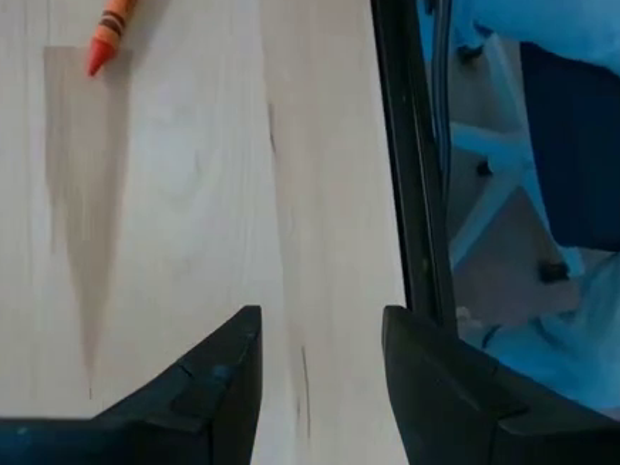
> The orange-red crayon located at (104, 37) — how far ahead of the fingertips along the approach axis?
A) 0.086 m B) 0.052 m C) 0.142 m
A
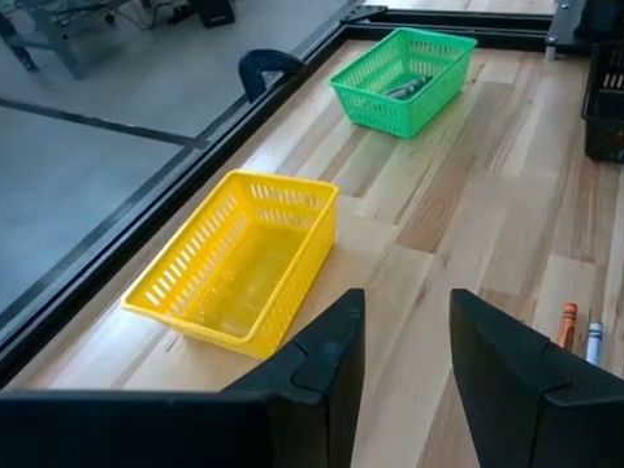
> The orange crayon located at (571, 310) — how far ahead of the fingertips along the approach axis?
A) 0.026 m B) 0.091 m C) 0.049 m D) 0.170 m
D
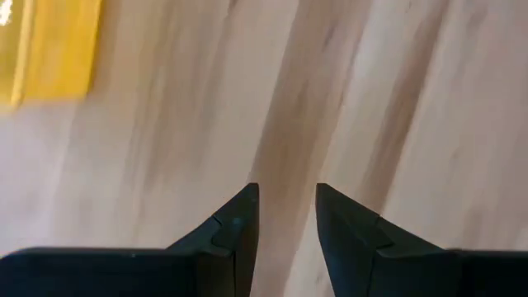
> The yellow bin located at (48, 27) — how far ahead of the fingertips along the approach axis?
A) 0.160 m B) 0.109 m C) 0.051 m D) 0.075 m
C
